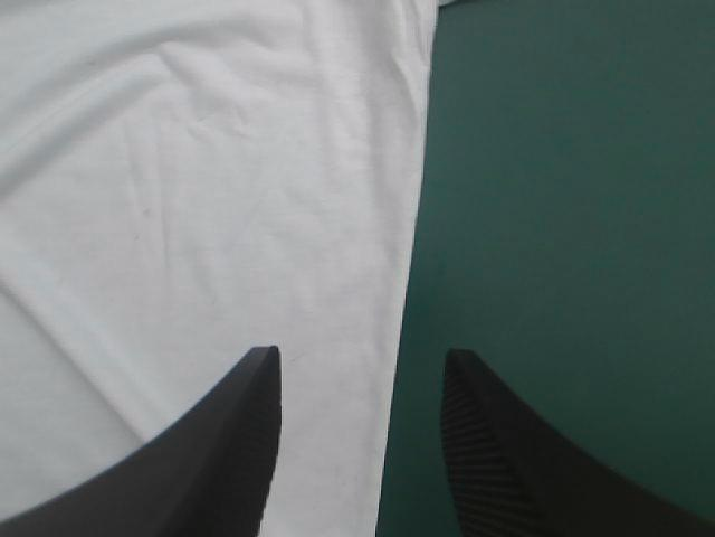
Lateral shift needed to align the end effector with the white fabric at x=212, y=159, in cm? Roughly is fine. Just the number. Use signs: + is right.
-8
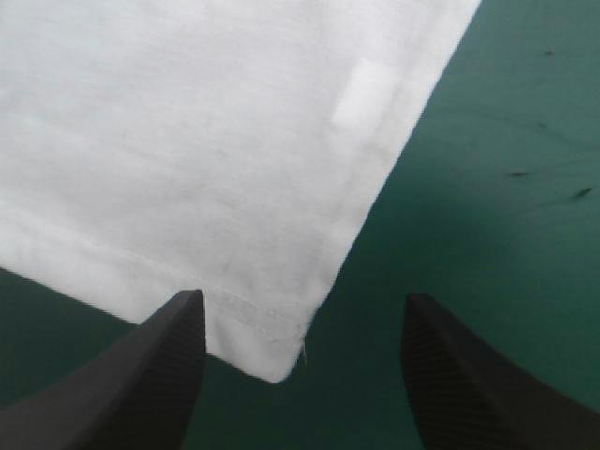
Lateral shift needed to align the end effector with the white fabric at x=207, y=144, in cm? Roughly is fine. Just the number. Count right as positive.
-3
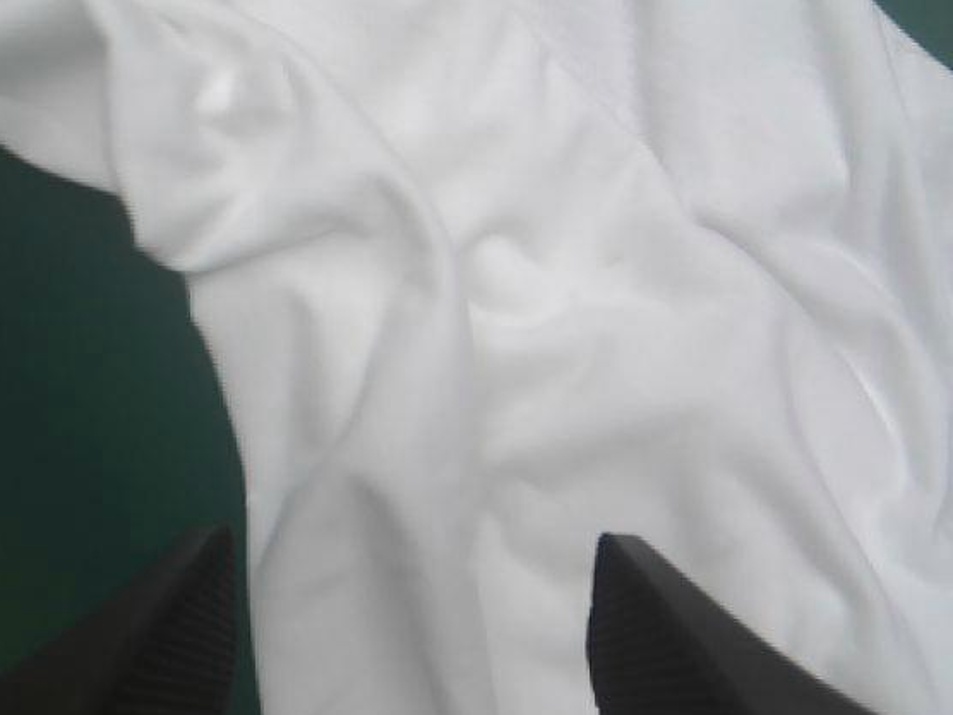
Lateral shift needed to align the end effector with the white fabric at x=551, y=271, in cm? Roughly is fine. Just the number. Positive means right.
4
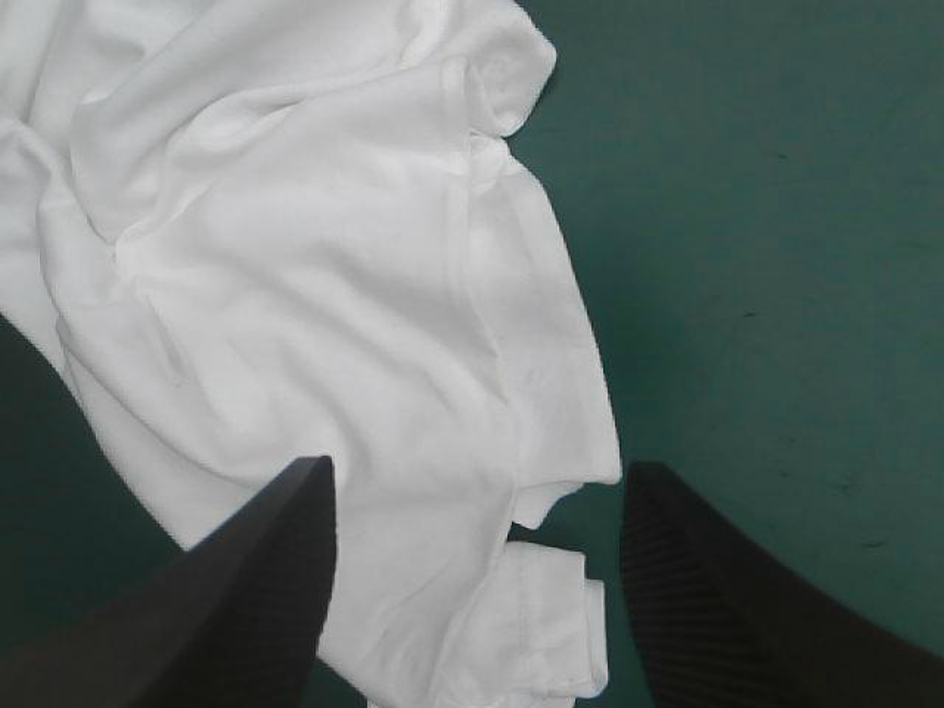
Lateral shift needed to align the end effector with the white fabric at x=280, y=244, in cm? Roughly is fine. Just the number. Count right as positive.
-7
